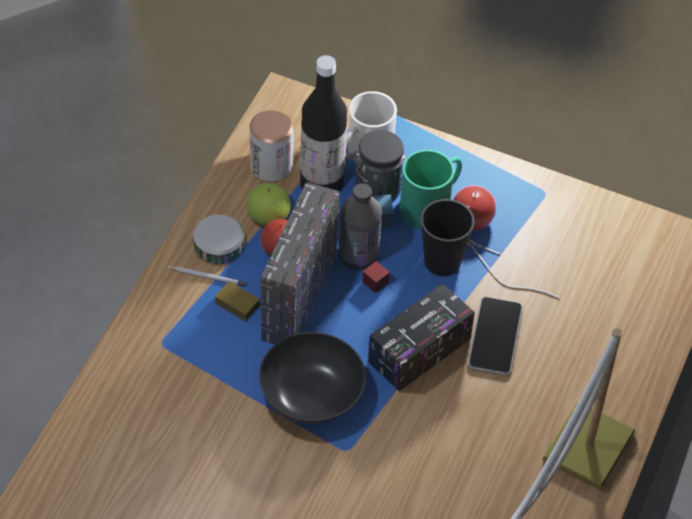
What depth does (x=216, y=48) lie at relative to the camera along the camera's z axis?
479.4 centimetres

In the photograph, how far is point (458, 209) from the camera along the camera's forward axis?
3.200m

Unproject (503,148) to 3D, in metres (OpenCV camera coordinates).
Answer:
(0.376, -0.264, 4.627)

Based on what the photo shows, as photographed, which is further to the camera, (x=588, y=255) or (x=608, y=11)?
(x=608, y=11)

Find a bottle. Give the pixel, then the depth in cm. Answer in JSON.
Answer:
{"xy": [323, 131], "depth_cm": 319.1}

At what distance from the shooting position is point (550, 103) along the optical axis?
15.484ft

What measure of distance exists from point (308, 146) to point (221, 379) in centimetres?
42.4

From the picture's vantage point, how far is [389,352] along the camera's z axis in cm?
305.0

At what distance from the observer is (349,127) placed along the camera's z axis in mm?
3348

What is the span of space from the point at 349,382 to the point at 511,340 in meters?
0.279

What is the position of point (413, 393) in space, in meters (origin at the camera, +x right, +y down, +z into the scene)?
(0.107, 0.213, 3.097)

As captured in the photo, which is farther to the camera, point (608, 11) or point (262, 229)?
point (608, 11)

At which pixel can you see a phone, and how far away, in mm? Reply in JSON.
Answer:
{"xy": [495, 336], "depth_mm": 3160}

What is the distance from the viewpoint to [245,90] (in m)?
4.712

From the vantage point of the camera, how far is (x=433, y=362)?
10.232 ft

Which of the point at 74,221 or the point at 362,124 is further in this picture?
the point at 74,221

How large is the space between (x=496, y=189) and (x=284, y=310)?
50.6 centimetres

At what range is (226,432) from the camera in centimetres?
304.1

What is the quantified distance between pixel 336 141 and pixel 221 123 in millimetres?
1460
